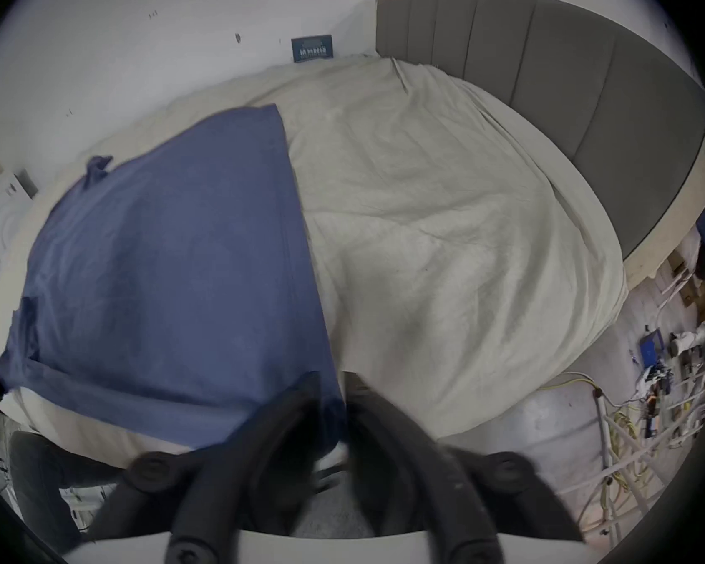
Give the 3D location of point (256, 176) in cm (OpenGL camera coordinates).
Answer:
(-10.6, 11.8, -23.3)

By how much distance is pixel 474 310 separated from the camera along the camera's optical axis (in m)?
0.170

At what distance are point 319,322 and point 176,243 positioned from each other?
171 mm

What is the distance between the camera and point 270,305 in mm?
174

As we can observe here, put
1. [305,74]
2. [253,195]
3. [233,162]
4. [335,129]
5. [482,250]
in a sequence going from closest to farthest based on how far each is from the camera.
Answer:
[482,250], [253,195], [233,162], [335,129], [305,74]

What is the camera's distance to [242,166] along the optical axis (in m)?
0.240

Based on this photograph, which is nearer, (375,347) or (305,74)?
(375,347)

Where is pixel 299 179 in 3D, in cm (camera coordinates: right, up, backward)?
(-5.8, 11.2, -24.0)

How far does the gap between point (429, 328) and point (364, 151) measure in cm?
22.1

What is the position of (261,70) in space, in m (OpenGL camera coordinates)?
(-0.378, 0.916, -0.695)

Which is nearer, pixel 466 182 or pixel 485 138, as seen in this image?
pixel 466 182

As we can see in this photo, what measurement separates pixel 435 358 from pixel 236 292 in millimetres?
160

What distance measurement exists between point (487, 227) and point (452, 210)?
0.039 meters

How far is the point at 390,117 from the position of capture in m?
0.307

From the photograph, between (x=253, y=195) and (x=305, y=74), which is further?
(x=305, y=74)

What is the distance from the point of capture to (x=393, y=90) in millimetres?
365

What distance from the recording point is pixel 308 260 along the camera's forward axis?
0.621 feet

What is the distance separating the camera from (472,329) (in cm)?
16.4

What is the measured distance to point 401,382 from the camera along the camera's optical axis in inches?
5.96

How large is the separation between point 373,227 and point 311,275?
0.070 m

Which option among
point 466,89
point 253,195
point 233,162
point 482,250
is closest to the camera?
point 482,250

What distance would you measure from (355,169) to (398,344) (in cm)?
19.2

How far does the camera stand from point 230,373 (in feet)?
0.500
